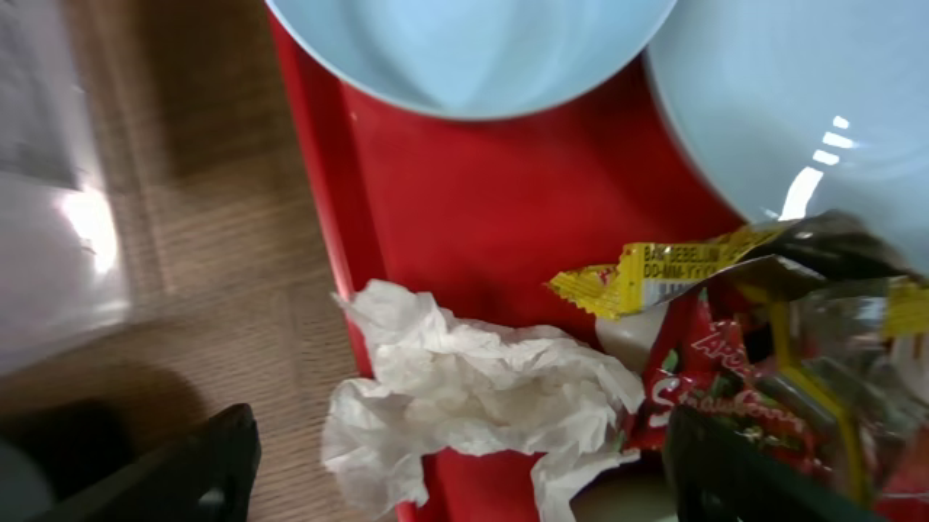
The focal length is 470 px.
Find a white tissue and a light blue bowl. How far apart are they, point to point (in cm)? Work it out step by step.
White tissue: pixel (485, 389), depth ≈ 13.5 cm
Light blue bowl: pixel (459, 58), depth ≈ 16.3 cm
Gap across the image ≈ 10.7 cm
Depth gap = 16.3 − 13.5 = 2.8 cm
Straight-line distance = √(gap across the image² + depth gap²) = √(10.7² + 2.8²) = 11.1 cm
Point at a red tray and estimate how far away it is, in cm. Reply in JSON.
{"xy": [469, 208], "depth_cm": 16.7}
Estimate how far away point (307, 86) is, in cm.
14.8
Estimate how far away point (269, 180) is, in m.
0.164
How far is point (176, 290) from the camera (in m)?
0.162
